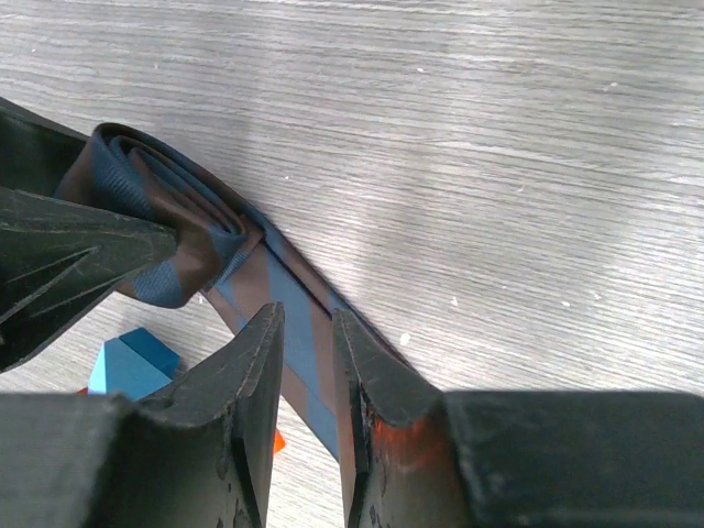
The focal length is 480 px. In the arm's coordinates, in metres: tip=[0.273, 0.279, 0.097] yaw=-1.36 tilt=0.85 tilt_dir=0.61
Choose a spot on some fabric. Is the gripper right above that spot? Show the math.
Fabric: at (234, 263)
Spot straight below the gripper: (377, 282)
Error right in the picture ~ -0.068 m
Error up in the picture ~ 0.007 m
Picture right, in the arm's axes = (cos(yaw), sin(yaw)) = (cos(-1.36), sin(-1.36)) = (0.209, -0.978)
Picture up, in the arm's axes = (-sin(yaw), cos(yaw)) = (0.978, 0.209)
Move = error right * picture right + error up * picture up = -0.068 * (0.209, -0.978) + 0.007 * (0.978, 0.209) = (-0.007, 0.068) m
New position = tip + move = (0.273, 0.279) + (-0.007, 0.068) = (0.266, 0.347) m
Distance to move = sqrt((-0.007)**2 + 0.068**2) = 0.068 m
Lined up (within 0.02 m)? 0.068 >= 0.02, so no
